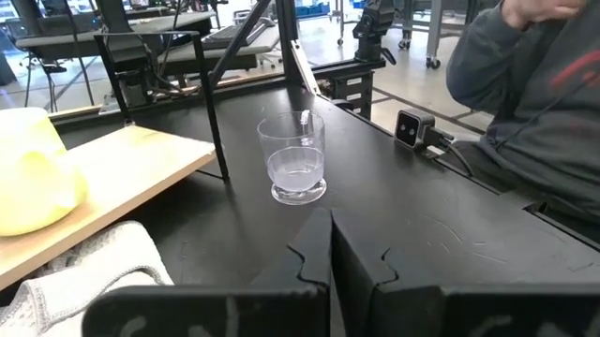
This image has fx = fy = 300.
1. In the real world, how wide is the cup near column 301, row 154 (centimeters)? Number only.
6.5
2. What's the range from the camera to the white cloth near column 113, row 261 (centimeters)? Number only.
25.6
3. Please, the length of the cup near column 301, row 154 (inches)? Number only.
4.3
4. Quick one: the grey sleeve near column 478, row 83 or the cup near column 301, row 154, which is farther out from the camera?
grey sleeve
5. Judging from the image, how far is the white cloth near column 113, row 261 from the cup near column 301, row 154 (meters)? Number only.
0.196
